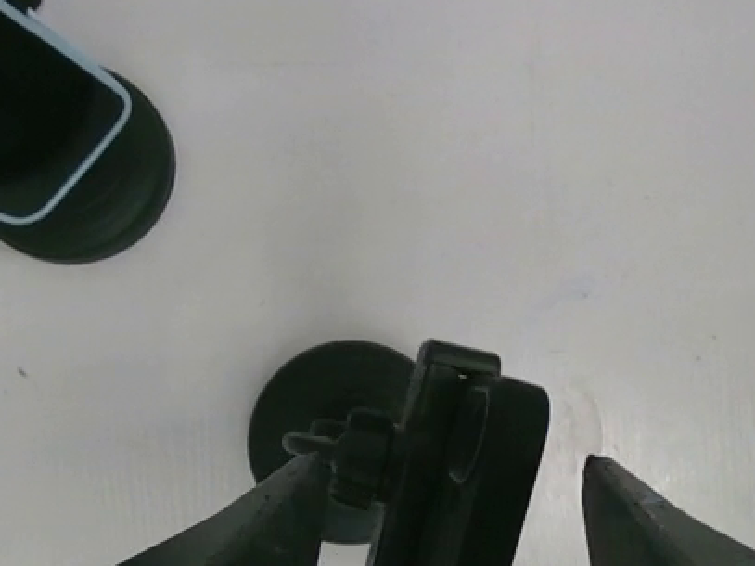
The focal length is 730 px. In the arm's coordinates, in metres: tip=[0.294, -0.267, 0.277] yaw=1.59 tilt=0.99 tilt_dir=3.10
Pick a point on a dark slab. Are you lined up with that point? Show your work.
Dark slab: pixel (466, 544)
Where the gripper would land, going straight down: (442, 470)
Offset right in the image ≈ 0.004 m
Offset up in the image ≈ -0.016 m
Image right, in the arm's axes = (cos(yaw), sin(yaw)) = (cos(1.59), sin(1.59)) = (-0.019, 1.000)
Image up, in the arm's axes = (-sin(yaw), cos(yaw)) = (-1.000, -0.019)
Move = offset right × image right + offset up × image up = 0.004 × (-0.019, 1.000) + (-0.016) × (-1.000, -0.019) = (0.016, 0.004) m
Target = tip + move = (0.294, -0.267) + (0.016, 0.004) = (0.310, -0.263) m
Distance to move = √(0.016² + 0.004²) = 0.016 m
Lined up (within 0.02 m)? 0.016 < 0.02, so yes
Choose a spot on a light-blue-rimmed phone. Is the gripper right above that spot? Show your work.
Light-blue-rimmed phone: pixel (2, 117)
Where the gripper would land, going straight down: (442, 470)
Offset right in the image ≈ -0.156 m
Offset up in the image ≈ 0.127 m
Image right, in the arm's axes = (cos(yaw), sin(yaw)) = (cos(1.59), sin(1.59)) = (-0.019, 1.000)
Image up, in the arm's axes = (-sin(yaw), cos(yaw)) = (-1.000, -0.019)
Move = offset right × image right + offset up × image up = -0.156 × (-0.019, 1.000) + 0.127 × (-1.000, -0.019) = (-0.124, -0.158) m
Target = tip + move = (0.294, -0.267) + (-0.124, -0.158) = (0.170, -0.425) m
Distance to move = √((-0.124)² + (-0.158)²) = 0.201 m
Lined up (within 0.02 m)? 0.201 ≥ 0.02, so no
